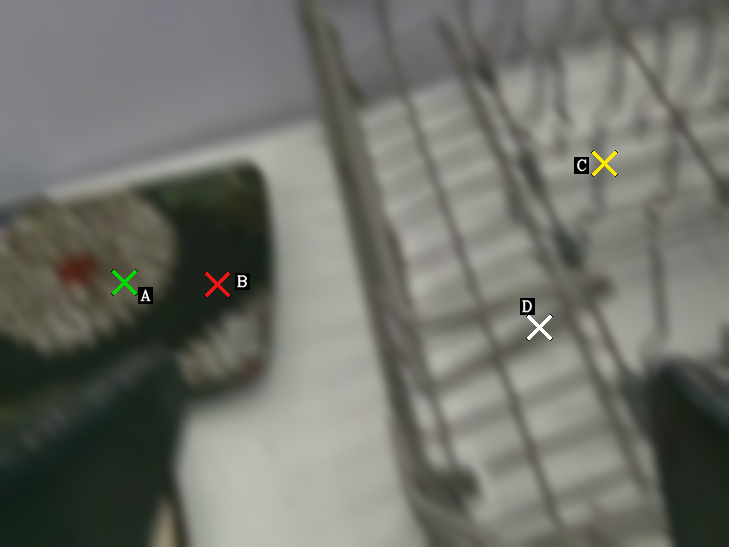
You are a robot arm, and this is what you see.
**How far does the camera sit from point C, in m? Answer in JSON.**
{"answer_m": 0.579}

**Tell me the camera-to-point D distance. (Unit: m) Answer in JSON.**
{"answer_m": 0.255}

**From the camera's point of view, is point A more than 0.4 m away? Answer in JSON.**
{"answer": true}

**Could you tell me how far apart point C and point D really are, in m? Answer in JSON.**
{"answer_m": 0.357}

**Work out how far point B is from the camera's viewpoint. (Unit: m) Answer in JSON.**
{"answer_m": 0.577}

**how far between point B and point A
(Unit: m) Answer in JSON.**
{"answer_m": 0.070}

